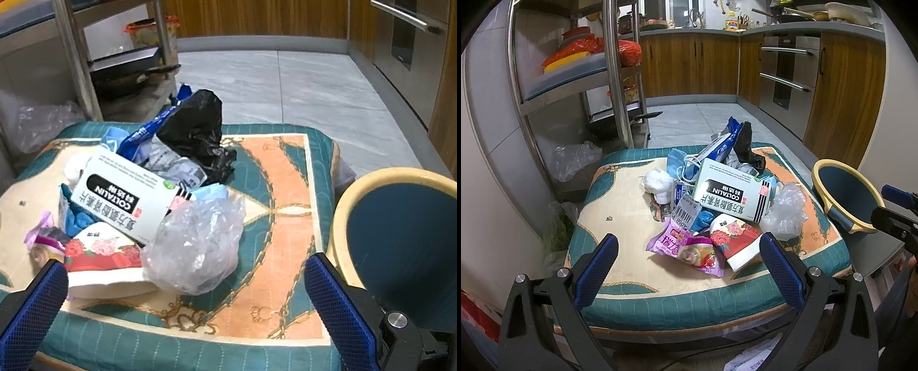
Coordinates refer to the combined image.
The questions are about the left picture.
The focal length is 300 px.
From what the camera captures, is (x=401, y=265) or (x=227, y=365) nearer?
(x=227, y=365)

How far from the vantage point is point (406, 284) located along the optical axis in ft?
1.357

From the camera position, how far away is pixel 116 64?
913mm

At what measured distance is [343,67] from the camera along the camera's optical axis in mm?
1385

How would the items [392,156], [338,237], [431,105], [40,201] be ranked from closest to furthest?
[338,237] → [40,201] → [431,105] → [392,156]

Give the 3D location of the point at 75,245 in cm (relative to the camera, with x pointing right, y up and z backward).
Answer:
(-15.1, -6.2, -26.3)

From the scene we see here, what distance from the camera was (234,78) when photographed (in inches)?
50.69

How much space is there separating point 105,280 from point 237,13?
1.653m

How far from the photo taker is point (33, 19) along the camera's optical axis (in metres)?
0.413

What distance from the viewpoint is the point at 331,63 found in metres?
1.438

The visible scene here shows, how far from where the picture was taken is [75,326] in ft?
0.771

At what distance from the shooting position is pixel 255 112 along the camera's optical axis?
1.033m

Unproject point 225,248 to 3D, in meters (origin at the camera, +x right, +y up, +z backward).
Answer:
(-0.002, -0.054, -0.253)

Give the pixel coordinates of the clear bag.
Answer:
(195,240)

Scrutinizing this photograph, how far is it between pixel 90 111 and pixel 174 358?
49.8 cm

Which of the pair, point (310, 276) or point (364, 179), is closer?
point (310, 276)

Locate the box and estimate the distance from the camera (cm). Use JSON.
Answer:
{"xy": [123, 196], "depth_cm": 29.5}

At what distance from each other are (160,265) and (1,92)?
766 millimetres

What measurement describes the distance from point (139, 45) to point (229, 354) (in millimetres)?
1366
